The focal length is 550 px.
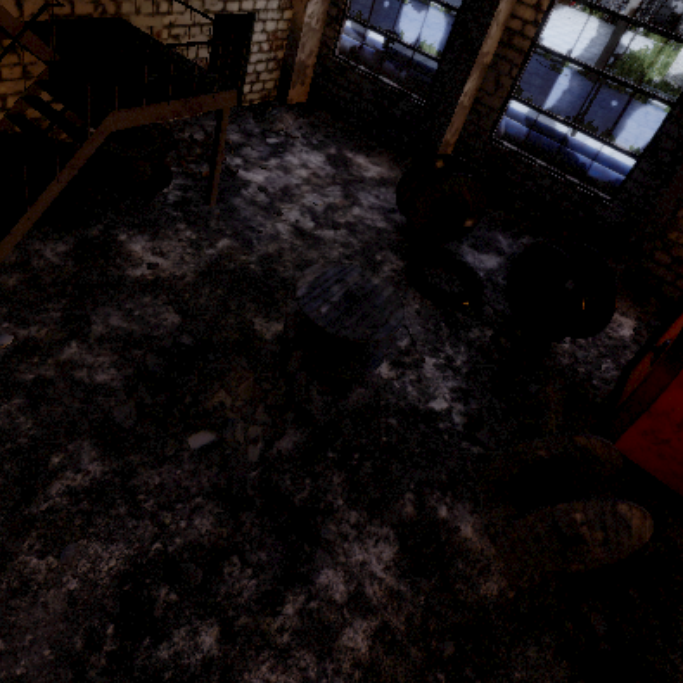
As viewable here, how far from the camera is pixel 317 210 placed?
10.4 m

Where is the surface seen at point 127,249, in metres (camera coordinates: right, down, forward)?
(-3.26, -1.44, 8.23)

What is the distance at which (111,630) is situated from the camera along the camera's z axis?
5054mm

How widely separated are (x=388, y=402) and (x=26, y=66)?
7.74 metres

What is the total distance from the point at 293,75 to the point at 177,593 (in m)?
11.5

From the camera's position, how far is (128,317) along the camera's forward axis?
23.9 ft

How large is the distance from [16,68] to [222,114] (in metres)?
3.37

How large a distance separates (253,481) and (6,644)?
2447mm

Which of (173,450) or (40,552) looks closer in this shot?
(40,552)

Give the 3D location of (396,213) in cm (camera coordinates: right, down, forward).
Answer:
(113, -269, 1109)

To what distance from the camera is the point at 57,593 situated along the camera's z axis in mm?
5114

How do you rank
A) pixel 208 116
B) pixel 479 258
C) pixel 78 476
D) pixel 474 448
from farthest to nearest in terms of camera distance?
pixel 208 116 > pixel 479 258 > pixel 474 448 > pixel 78 476

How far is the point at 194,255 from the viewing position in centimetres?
857

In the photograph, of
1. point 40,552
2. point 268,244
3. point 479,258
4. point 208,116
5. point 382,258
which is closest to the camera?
point 40,552

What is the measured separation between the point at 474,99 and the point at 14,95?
8.75 m

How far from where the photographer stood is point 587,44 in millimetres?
31865

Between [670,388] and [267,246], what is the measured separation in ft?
20.1

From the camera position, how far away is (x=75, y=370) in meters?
6.61

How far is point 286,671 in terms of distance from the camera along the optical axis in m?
5.20

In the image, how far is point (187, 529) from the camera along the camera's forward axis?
576 centimetres

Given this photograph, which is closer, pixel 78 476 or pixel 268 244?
pixel 78 476

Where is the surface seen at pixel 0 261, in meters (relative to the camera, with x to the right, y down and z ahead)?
(-4.30, -1.05, 6.83)

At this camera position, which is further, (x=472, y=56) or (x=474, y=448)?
(x=472, y=56)
